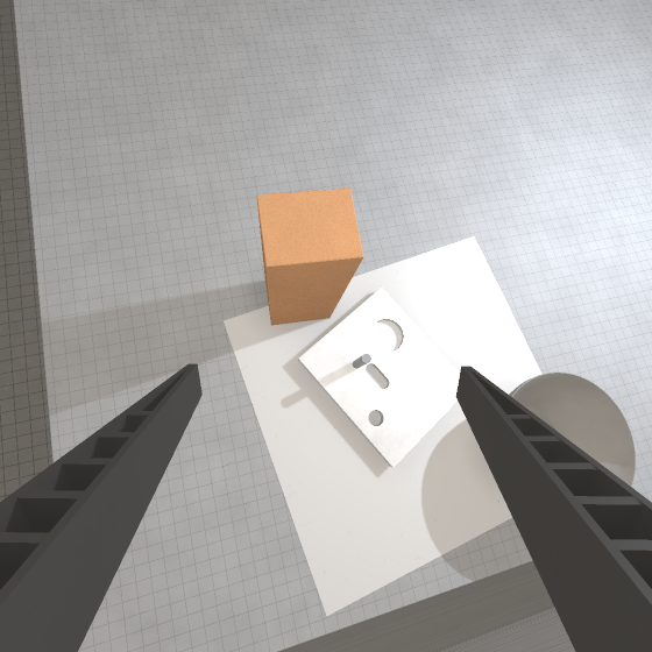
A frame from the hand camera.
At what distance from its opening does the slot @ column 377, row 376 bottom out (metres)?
0.011 m.
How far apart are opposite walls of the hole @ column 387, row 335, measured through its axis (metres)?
0.050 m.
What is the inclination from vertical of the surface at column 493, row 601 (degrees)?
0 degrees.
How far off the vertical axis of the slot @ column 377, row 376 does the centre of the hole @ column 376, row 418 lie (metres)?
0.058 m.
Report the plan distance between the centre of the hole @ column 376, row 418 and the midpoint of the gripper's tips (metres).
0.119 m.
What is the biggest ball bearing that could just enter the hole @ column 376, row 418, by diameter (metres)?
0.022 m.
